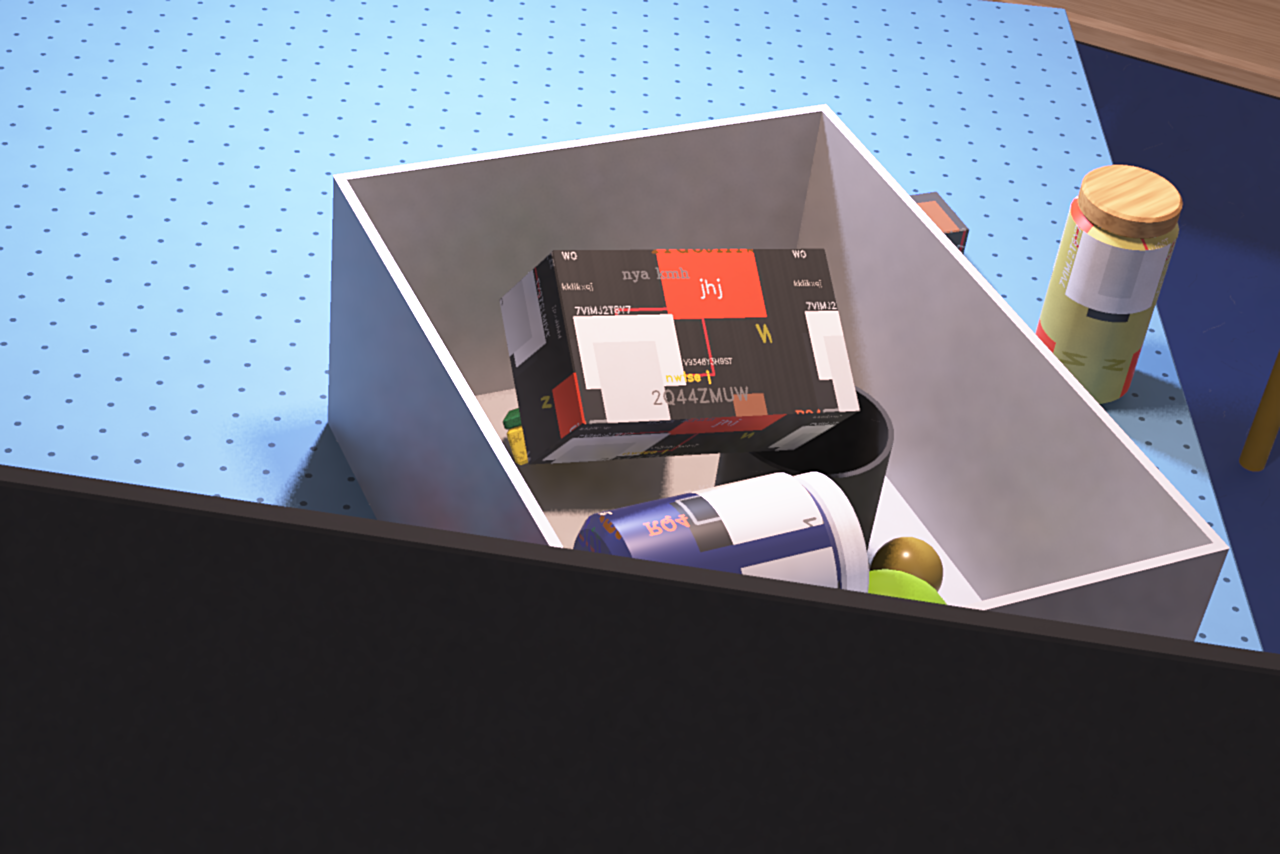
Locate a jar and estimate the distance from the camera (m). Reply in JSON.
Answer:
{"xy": [1109, 276], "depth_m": 1.294}

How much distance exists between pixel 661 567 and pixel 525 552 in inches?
1.36

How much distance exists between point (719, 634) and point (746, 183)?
0.75 m

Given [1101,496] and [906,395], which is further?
[906,395]

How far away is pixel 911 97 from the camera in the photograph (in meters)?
1.64

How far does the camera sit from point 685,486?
125.4cm

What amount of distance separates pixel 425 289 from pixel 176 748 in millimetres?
647

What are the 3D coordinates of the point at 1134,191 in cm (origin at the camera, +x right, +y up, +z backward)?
(29.3, 14.0, -129.3)

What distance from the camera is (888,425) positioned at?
1.16 meters

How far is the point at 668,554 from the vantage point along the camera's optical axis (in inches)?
39.17

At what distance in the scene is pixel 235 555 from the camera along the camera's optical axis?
1.830 feet

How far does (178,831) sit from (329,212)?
0.85 meters

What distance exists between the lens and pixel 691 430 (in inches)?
41.87

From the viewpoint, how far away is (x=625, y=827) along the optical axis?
60.8cm

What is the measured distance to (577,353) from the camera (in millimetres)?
1024

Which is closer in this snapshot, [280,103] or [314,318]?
[314,318]

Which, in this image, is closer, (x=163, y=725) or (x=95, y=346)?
(x=163, y=725)

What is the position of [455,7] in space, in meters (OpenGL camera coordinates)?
(-0.141, 0.320, -1.665)
